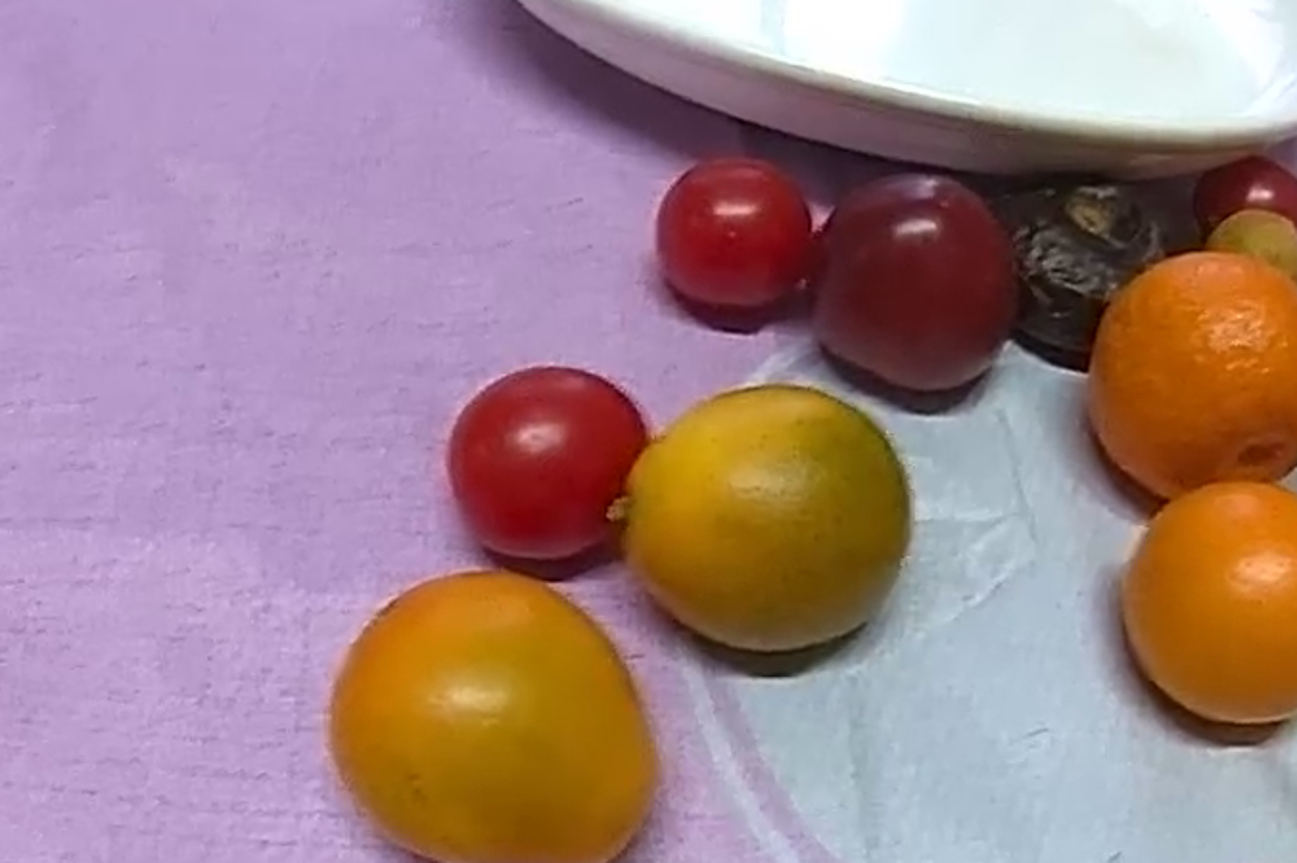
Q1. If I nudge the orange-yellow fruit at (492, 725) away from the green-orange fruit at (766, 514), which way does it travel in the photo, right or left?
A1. left

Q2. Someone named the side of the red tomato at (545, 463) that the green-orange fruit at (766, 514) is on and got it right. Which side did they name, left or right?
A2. right

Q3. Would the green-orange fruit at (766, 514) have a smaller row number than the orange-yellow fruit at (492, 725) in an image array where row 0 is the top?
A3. yes

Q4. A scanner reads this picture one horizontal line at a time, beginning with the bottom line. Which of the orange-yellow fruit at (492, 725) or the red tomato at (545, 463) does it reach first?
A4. the orange-yellow fruit

